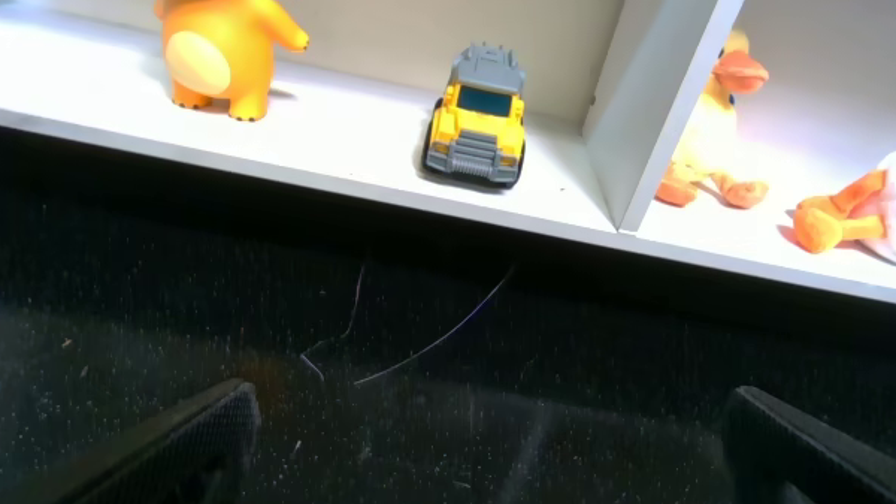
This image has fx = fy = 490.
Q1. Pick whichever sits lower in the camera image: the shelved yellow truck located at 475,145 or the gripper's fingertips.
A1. the gripper's fingertips

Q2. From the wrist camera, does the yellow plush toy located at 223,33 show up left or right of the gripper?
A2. left

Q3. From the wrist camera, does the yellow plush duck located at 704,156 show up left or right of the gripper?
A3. right

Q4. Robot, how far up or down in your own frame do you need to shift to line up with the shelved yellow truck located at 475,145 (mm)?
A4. up 13 mm

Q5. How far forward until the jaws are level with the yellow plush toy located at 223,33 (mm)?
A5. roughly 239 mm

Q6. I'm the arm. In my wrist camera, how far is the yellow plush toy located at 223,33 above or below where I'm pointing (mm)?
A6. up 72 mm

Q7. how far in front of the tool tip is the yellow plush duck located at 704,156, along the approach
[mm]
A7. roughly 285 mm

